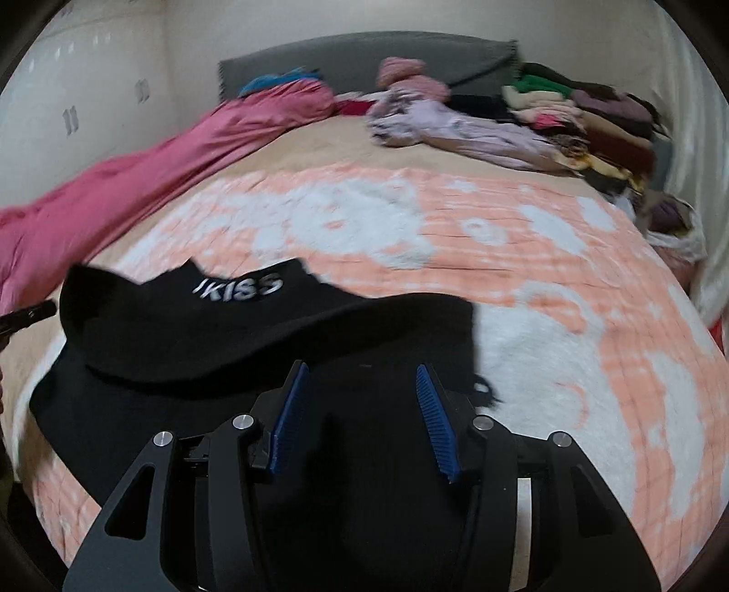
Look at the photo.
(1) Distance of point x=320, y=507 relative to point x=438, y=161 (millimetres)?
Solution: 650
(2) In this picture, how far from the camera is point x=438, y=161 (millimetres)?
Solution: 567
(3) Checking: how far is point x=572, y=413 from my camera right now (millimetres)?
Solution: 146
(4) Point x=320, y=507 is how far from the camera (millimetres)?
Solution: 110
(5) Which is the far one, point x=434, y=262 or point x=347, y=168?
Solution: point x=347, y=168
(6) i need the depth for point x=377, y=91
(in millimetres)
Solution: 1436
